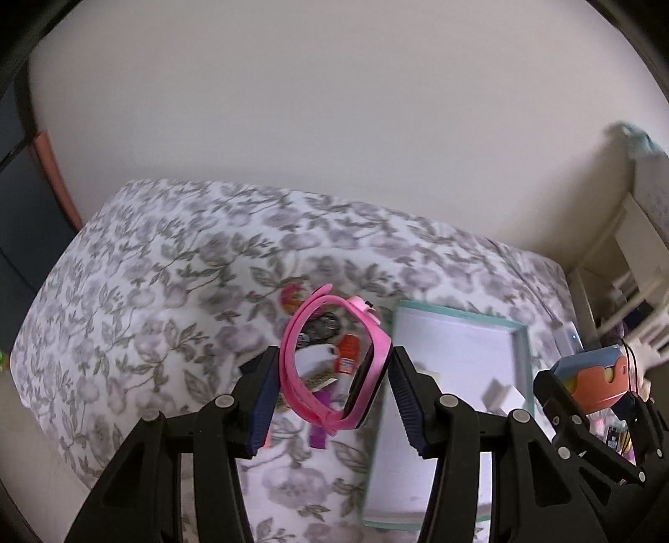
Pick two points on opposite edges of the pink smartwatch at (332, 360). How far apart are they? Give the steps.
Physical span ≈ 4.9 cm
Edge pixels: (282, 337), (380, 382)
Span in the image = √((380 − 282)² + (382 − 337)²) = 108 px
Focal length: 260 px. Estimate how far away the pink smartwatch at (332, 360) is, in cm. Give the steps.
Distance from the camera = focal length × physical span ÷ span in the image = 260 × 4.9 ÷ 108 = 11.8 cm
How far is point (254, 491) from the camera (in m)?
0.219
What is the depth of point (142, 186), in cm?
55.8
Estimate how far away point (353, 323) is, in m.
0.357
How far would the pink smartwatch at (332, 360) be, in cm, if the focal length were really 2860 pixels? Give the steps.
Distance from the camera = focal length × physical span ÷ span in the image = 2860 × 4.9 ÷ 108 = 129.8 cm
